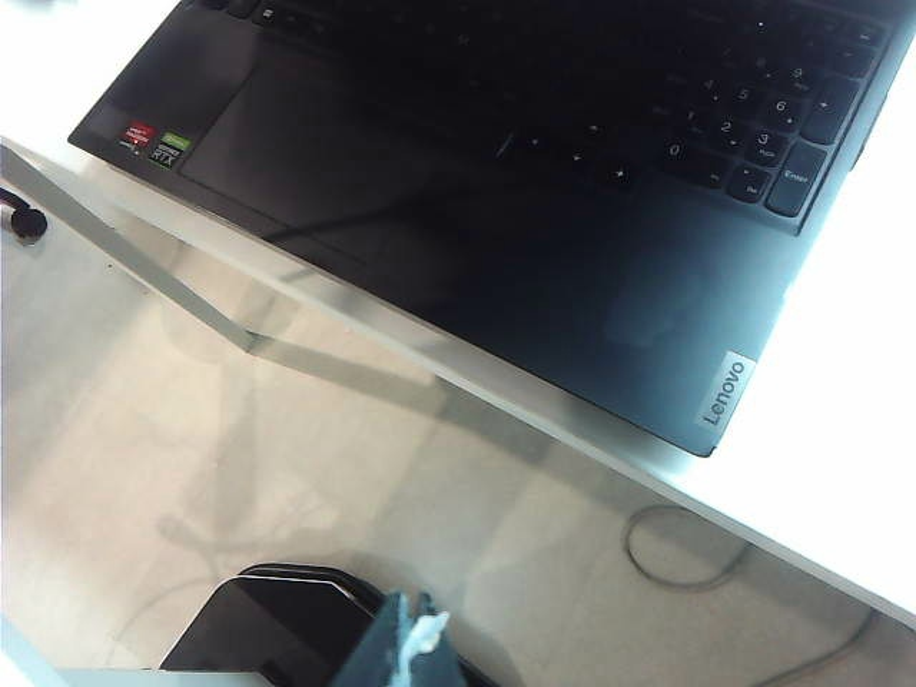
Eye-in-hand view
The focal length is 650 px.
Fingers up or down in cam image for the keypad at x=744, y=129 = Up.
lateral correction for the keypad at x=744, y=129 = Right.
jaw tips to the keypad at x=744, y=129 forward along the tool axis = 22.6 centimetres.
